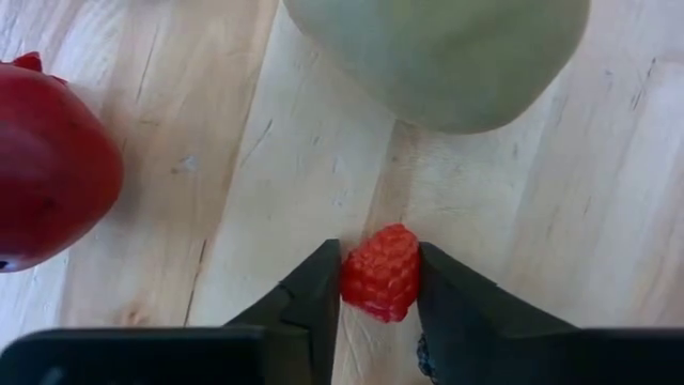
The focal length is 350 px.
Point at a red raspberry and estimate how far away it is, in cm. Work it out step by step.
Position in the image: (378, 278)
Opposite edges: (364, 309), (407, 230)
Size in pixels = sqrt((407 - 364)^2 + (309 - 230)^2) = 90 px
Actual size: about 2.6 cm
Distance from the camera = focal length * actual size / size in pixels = 350 * 2.6 / 90 = 10.1 cm
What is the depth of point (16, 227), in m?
0.070
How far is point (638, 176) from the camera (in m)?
0.109
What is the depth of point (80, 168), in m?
0.079
